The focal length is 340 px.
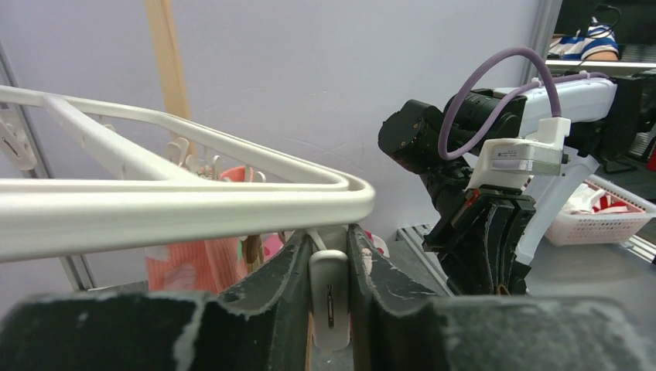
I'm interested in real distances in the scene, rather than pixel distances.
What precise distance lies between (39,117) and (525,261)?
2.773ft

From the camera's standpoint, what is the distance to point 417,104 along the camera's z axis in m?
0.357

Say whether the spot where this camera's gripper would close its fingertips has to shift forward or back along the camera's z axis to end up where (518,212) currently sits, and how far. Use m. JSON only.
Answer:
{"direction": "forward", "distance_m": 0.163}

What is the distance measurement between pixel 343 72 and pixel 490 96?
331 mm

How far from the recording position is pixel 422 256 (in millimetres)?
776

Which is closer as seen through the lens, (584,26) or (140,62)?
(140,62)

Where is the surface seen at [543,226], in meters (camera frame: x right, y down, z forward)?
(0.337, 0.064, 0.532)

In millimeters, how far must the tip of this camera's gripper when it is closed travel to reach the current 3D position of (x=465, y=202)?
220

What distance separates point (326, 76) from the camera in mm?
661

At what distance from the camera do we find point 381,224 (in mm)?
854

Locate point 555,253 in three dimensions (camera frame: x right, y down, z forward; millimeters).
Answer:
(524, 158, 780)

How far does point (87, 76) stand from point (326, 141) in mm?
440

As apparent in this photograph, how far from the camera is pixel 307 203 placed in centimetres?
12.2

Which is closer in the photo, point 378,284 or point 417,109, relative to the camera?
point 378,284

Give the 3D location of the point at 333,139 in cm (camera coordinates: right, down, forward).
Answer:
(0.1, -10.1, 72.1)

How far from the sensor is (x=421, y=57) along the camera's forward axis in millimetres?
698

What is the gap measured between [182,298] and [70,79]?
69.6cm

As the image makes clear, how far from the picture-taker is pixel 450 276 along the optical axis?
36.0 cm

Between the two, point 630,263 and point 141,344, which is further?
point 630,263

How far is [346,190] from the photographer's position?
0.144m

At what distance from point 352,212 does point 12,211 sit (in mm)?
100

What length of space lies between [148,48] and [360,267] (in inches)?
24.62

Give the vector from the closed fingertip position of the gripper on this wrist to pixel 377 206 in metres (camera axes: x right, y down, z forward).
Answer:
(0.112, 0.031, 0.678)

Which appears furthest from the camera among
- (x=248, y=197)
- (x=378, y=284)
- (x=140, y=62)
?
(x=140, y=62)

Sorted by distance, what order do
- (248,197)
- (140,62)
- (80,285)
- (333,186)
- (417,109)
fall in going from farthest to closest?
(80,285) → (140,62) → (417,109) → (333,186) → (248,197)

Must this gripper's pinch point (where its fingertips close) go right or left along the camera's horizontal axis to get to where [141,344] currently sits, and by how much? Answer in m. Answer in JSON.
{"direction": "left", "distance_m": 0.016}

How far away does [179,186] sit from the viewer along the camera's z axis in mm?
97
